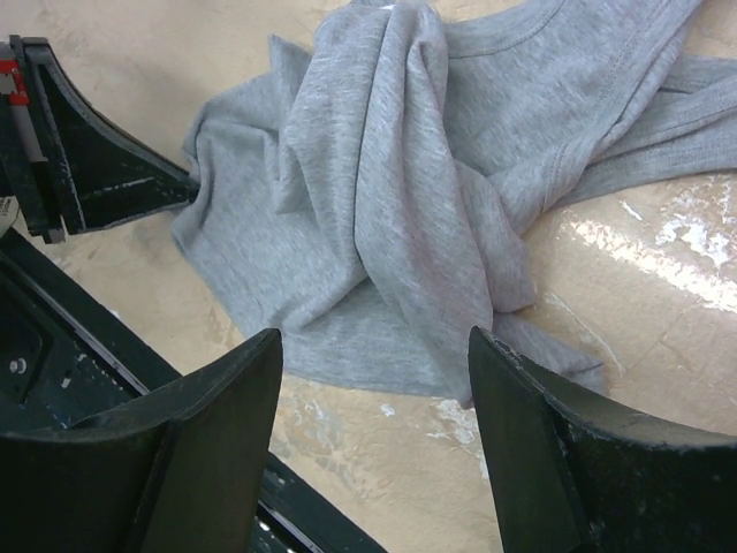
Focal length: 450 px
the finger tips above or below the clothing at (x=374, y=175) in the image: below
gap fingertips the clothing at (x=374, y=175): 8.0cm
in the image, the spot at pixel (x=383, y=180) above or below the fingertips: above
